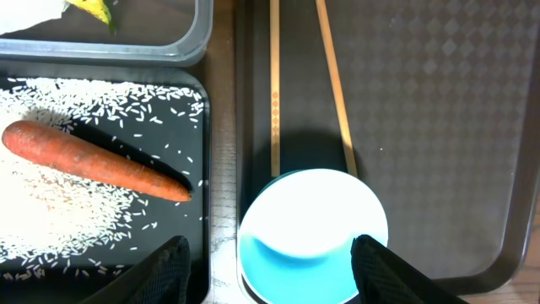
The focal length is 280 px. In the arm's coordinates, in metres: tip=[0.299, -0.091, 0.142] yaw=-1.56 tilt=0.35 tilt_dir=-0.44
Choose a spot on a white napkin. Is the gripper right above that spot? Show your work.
White napkin: at (32, 15)
Spot straight below the gripper: (244, 167)
Offset right in the image: about -0.148 m
Offset up in the image: about 0.113 m
Image right, in the arm's axes = (cos(yaw), sin(yaw)) = (cos(-1.56), sin(-1.56)) = (0.011, -1.000)
Image up, in the arm's axes = (-sin(yaw), cos(yaw)) = (1.000, 0.011)
Move = offset right * image right + offset up * image up = -0.148 * (0.011, -1.000) + 0.113 * (1.000, 0.011) = (0.111, 0.149) m
New position = tip + move = (0.299, -0.091) + (0.111, 0.149) = (0.410, 0.058) m
Distance to move = sqrt(0.111^2 + 0.149^2) = 0.186 m
Lined up (within 0.02 m)? 0.186 >= 0.02, so no
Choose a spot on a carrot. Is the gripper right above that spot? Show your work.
Carrot: at (51, 148)
Spot straight below the gripper: (244, 167)
Offset right in the image: about -0.137 m
Offset up in the image: about 0.020 m
Image right, in the arm's axes = (cos(yaw), sin(yaw)) = (cos(-1.56), sin(-1.56)) = (0.011, -1.000)
Image up, in the arm's axes = (-sin(yaw), cos(yaw)) = (1.000, 0.011)
Move = offset right * image right + offset up * image up = -0.137 * (0.011, -1.000) + 0.020 * (1.000, 0.011) = (0.018, 0.137) m
New position = tip + move = (0.299, -0.091) + (0.018, 0.137) = (0.317, 0.046) m
Distance to move = sqrt(0.018^2 + 0.137^2) = 0.138 m
Lined up (within 0.02 m)? 0.138 >= 0.02, so no
